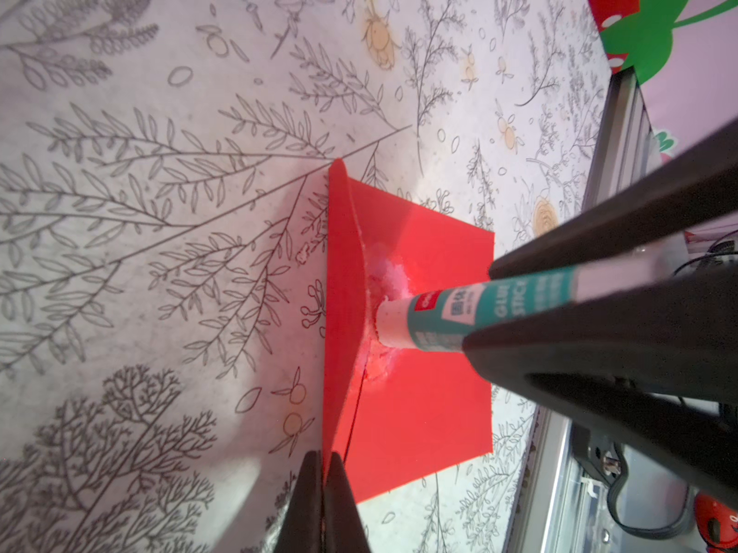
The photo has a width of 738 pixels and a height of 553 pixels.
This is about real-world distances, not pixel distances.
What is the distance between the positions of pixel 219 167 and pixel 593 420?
110 mm

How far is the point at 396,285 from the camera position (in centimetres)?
12.6

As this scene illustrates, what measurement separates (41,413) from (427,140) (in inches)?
6.36

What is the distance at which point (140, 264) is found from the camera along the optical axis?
72mm

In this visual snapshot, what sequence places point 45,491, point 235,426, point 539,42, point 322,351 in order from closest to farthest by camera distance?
point 45,491, point 235,426, point 322,351, point 539,42

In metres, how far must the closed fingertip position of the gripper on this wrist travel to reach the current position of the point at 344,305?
0.045

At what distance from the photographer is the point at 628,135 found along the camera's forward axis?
1.218 ft

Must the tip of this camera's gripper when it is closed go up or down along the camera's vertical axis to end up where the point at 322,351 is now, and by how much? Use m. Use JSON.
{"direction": "up", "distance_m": 0.029}

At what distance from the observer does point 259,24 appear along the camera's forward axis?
99mm

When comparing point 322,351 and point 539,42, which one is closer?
point 322,351

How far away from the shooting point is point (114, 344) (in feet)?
0.221

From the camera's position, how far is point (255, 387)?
8.9cm

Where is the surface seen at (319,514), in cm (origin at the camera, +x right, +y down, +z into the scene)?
(-1.2, 5.2, 6.9)

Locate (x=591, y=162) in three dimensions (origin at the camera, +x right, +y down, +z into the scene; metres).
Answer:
(0.194, -0.094, 0.306)

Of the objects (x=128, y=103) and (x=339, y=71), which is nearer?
(x=128, y=103)

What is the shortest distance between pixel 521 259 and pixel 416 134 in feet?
0.263

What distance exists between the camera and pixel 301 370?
3.90 inches

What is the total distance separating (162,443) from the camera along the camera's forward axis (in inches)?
2.84

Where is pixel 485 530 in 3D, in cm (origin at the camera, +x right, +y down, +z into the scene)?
(5.8, 12.1, 16.2)

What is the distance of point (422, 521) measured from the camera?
0.432 feet

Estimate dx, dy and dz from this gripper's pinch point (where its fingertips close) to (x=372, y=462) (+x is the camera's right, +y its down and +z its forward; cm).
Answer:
(1.3, 1.1, 2.0)

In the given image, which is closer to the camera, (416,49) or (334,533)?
(334,533)

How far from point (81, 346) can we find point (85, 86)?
2.31 inches

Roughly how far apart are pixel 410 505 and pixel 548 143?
0.237m

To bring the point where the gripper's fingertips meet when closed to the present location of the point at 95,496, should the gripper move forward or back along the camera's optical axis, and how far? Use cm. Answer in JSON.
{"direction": "back", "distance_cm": 3.0}

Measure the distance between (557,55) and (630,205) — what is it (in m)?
0.252

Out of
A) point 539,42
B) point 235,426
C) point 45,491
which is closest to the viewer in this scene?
point 45,491
